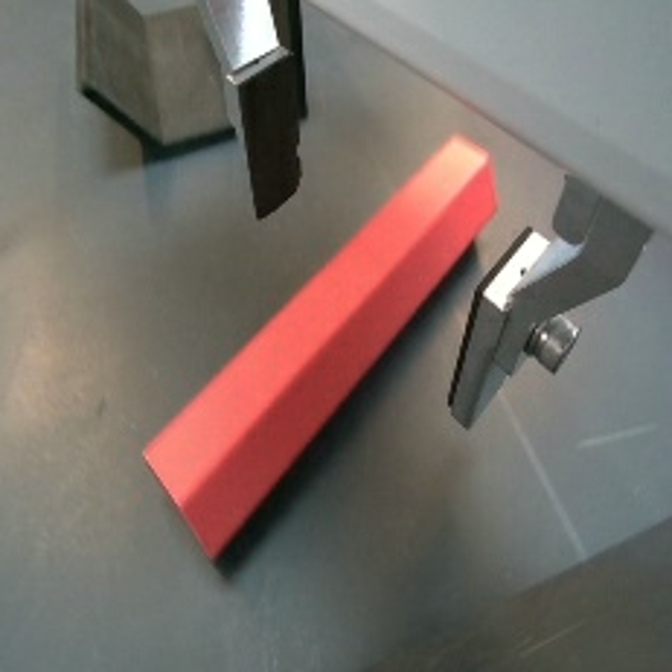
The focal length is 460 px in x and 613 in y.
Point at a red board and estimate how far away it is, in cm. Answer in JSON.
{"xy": [228, 449], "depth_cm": 12.4}
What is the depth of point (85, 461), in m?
0.156
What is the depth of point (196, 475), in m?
0.120
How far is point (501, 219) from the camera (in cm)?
20.7
